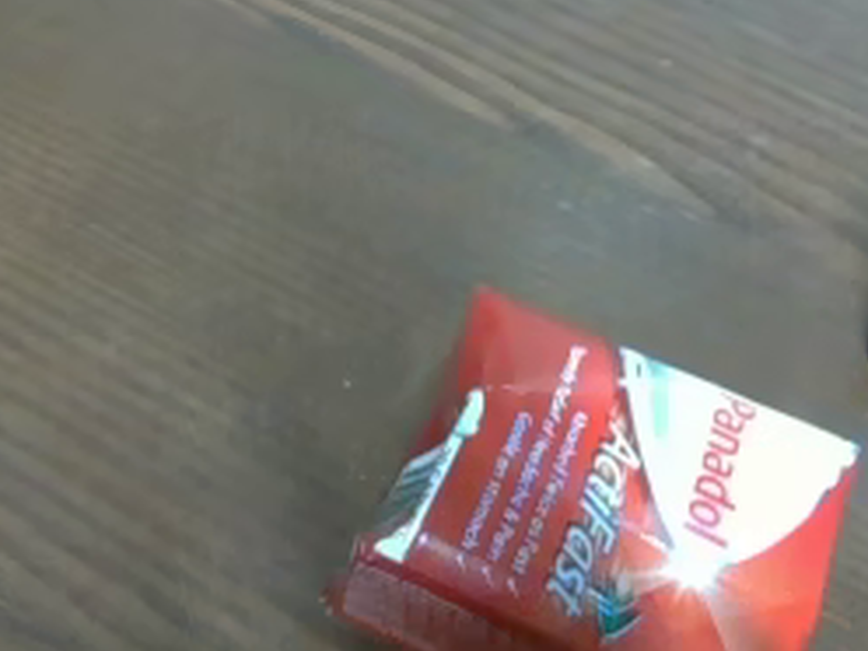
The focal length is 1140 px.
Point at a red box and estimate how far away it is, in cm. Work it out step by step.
Position in the image: (593, 554)
Opposite edges: (415, 450), (811, 635)
Apparent span = √((811 − 415)² + (635 − 450)²) = 437 px
Actual span ≈ 7.9 cm
Depth = focal length × actual span / apparent span = 1140 × 7.9 / 437 = 20.6 cm
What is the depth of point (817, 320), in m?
0.294
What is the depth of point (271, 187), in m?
0.293
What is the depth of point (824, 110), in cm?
34.9
